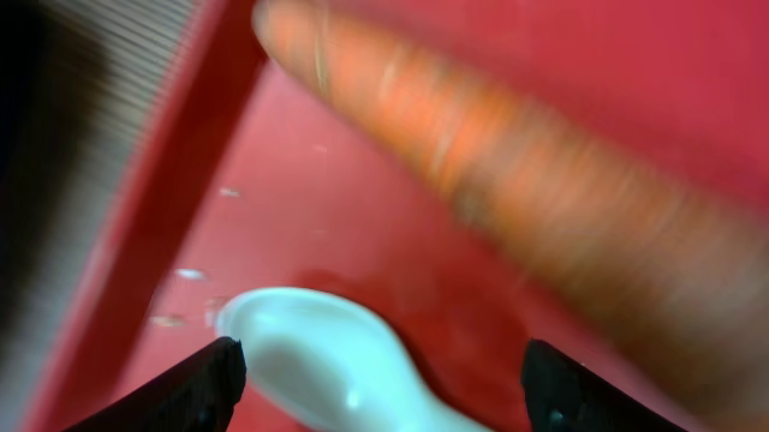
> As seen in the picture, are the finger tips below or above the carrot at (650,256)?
Below.
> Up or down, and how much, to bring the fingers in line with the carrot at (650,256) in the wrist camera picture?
27 mm up.
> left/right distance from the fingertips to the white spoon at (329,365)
14 mm to the left.
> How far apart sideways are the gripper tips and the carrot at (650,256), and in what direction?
61 mm to the right.
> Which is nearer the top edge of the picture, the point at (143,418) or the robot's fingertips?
The robot's fingertips.
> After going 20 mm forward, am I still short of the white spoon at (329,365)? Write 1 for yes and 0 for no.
0
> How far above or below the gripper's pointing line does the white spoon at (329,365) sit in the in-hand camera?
11 mm down.
